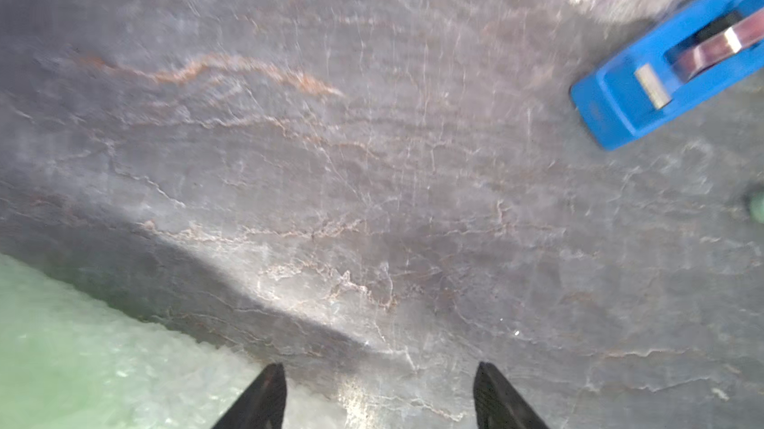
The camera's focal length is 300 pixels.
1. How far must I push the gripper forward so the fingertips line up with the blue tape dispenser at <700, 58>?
about 0.142m
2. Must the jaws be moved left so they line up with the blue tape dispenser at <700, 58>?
no
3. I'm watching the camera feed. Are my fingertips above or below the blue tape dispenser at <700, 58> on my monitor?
below
